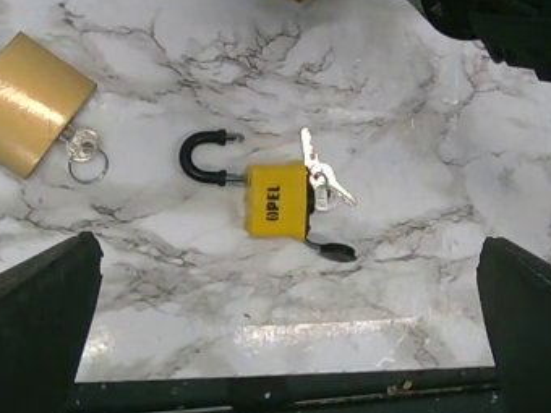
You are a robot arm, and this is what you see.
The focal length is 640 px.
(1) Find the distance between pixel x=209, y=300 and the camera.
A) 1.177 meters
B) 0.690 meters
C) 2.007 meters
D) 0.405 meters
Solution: D
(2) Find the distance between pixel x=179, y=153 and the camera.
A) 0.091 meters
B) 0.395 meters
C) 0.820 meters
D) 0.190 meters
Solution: B
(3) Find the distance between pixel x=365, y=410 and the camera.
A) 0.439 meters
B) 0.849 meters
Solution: A
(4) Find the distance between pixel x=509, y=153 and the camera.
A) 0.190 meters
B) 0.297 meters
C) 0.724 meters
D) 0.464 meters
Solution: D
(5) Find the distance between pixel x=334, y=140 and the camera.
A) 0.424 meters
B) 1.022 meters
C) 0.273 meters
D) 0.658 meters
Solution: A
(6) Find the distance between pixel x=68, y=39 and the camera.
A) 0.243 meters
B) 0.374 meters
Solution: B
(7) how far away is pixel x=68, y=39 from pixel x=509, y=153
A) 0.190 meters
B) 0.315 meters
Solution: B
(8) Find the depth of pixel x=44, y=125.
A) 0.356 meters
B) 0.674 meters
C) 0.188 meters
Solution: A
